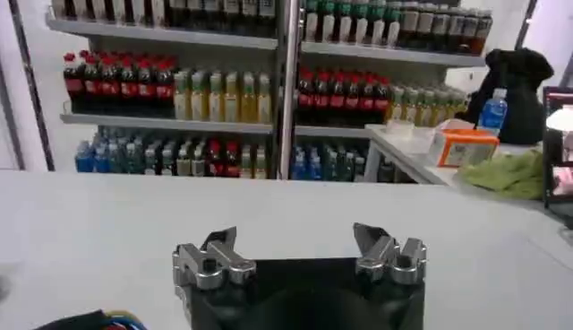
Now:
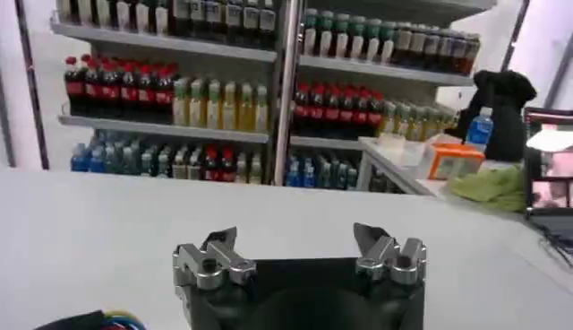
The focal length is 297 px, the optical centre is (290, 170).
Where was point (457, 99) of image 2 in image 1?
[467, 82]
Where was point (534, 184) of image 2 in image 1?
[554, 169]
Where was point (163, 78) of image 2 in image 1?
[163, 71]
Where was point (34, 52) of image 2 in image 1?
[31, 50]
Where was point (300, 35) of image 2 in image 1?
[301, 21]
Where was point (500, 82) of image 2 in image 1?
[514, 61]
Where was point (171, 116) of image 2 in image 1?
[173, 110]
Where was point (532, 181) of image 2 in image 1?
[551, 166]
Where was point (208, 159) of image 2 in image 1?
[212, 152]
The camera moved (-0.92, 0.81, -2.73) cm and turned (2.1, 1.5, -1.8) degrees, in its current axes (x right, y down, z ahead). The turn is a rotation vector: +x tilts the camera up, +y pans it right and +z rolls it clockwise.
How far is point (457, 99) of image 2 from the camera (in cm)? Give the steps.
Same point in image 1: (467, 82)
Lens distortion: small
Corrected for the turn = (467, 82) rotated by (-2.1, -1.5, 1.8) degrees = (457, 100)
Shift in y = 100 − 99 = 1 px, too small to triangulate
Estimated depth ≈ 158.9 cm
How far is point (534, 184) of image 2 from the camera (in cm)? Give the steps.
Same point in image 1: (554, 169)
Lens distortion: small
Corrected for the turn = (554, 169) rotated by (-2.1, -1.5, 1.8) degrees = (540, 188)
Shift in x = 540 − 534 = 6 px, too small to triangulate
Estimated depth ≈ 64.6 cm
